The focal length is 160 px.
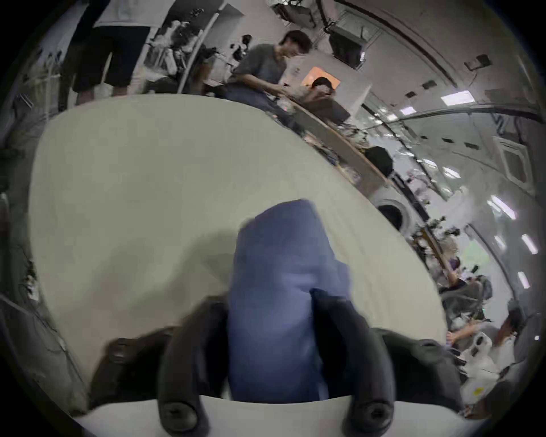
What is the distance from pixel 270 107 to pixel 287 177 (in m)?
1.01

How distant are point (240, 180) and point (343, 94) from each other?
6.21 meters

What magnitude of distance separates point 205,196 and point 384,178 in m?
1.27

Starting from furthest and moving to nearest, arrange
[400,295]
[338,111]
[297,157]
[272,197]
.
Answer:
[338,111], [297,157], [400,295], [272,197]

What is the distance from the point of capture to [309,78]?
4.20m

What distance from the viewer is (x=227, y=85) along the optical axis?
1030 mm

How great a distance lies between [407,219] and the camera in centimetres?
110.6

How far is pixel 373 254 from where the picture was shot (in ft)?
1.36

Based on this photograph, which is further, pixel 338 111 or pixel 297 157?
pixel 338 111

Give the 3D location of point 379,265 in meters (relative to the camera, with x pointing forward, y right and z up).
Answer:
(0.397, 0.312, -0.135)

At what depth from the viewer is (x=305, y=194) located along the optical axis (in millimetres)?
394

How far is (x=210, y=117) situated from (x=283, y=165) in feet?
0.87

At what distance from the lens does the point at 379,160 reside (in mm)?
1021

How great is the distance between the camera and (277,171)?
388 millimetres

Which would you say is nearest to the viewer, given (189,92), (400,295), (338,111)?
(400,295)

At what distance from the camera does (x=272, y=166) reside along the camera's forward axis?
0.39 meters

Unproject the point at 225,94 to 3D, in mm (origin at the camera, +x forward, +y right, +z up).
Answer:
(1076, -408, 1060)

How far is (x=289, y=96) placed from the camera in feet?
3.09

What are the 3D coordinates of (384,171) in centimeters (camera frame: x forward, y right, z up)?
(105.9, 87.9, 38.1)

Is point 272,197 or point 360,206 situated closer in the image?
point 272,197

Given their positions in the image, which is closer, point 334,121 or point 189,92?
point 334,121

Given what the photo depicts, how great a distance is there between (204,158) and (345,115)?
4.524ft

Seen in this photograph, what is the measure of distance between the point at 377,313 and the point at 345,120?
1424 millimetres
